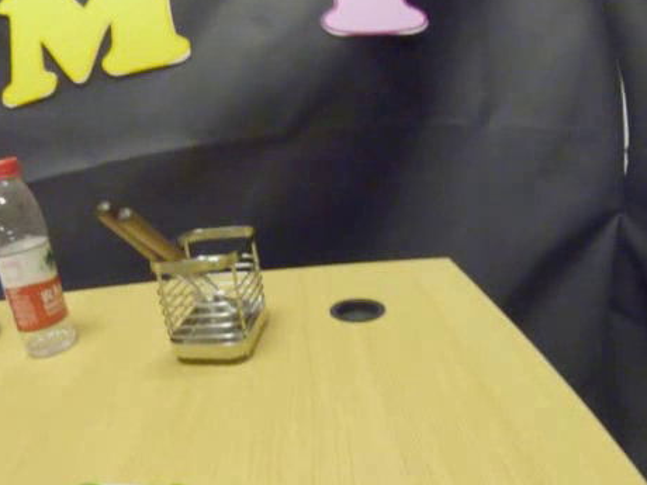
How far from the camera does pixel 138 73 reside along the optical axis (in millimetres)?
656

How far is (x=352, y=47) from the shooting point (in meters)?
0.661

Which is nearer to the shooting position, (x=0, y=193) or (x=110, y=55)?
(x=0, y=193)

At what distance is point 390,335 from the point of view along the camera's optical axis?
0.399 m

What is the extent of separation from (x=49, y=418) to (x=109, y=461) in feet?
0.302

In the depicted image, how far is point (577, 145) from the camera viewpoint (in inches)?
26.88

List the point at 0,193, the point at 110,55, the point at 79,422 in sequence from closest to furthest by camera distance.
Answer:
the point at 79,422 → the point at 0,193 → the point at 110,55

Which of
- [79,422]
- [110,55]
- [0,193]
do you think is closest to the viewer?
[79,422]

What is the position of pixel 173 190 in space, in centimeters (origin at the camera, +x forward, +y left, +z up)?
(69.5, 23.4, 10.3)

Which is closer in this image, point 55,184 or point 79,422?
point 79,422

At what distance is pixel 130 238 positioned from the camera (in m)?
0.318

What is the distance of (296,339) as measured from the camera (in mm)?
405

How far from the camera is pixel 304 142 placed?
0.698m

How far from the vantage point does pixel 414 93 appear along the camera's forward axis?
688 millimetres

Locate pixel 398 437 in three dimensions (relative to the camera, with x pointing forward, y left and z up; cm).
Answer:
(25.5, -4.9, -13.7)

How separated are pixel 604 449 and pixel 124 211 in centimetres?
36.7

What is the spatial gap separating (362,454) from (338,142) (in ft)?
1.854

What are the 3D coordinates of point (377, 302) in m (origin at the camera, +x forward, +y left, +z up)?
(0.473, -0.057, -0.072)

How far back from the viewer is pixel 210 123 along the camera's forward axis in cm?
68.0

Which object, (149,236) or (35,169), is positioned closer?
(149,236)

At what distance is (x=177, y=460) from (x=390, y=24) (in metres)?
0.722

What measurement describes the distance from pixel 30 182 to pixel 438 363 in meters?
0.724

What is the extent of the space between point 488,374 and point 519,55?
62.6 centimetres
